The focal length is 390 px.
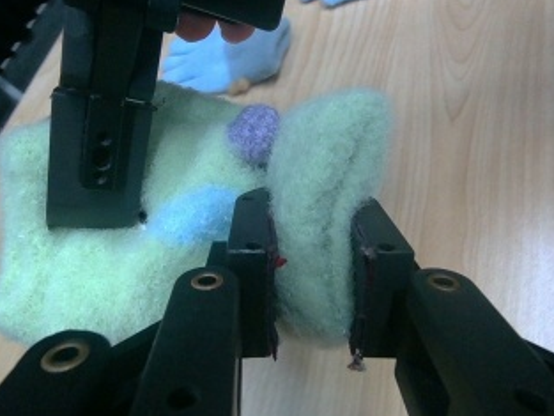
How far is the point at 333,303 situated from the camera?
86 millimetres

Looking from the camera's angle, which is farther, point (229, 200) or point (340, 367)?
point (340, 367)

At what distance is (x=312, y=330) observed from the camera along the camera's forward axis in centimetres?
8.7

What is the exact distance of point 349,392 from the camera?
0.639 feet

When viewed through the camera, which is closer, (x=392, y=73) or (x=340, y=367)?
(x=340, y=367)

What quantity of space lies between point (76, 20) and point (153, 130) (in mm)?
34

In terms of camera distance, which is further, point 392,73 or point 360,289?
point 392,73

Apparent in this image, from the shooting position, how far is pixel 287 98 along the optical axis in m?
0.299

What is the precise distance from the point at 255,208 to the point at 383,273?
3.2cm

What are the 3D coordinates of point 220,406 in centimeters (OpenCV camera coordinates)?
(-0.7, 2.4, 4.5)

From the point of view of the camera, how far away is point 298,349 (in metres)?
0.213

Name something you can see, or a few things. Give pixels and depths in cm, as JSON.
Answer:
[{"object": "cloth", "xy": [326, 165], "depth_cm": 8.7}]

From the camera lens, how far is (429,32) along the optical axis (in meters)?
0.278

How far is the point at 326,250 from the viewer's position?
0.284 feet

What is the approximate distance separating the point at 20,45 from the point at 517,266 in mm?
2192

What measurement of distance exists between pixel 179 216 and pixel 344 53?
24.9cm

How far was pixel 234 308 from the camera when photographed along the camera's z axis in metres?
0.063

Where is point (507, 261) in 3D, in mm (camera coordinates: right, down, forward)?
(117, 27, 197)
